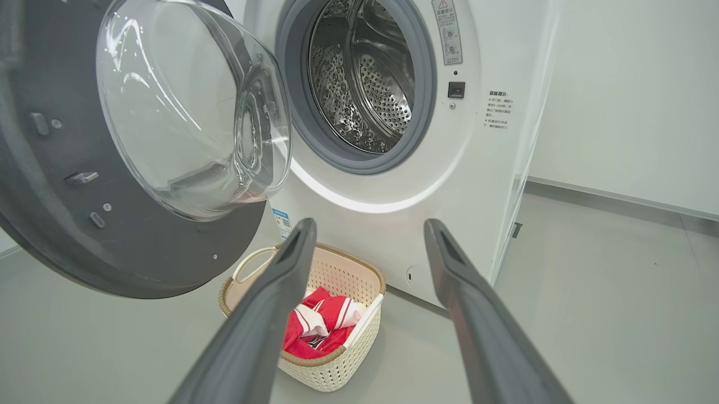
Prompt: How wide does the printed notice seen at <500, 102> measure? No need to be exact.
Response: 3 cm

Prompt: Does the printed notice seen at <500, 102> or the basket sit farther from the camera?
Response: The basket

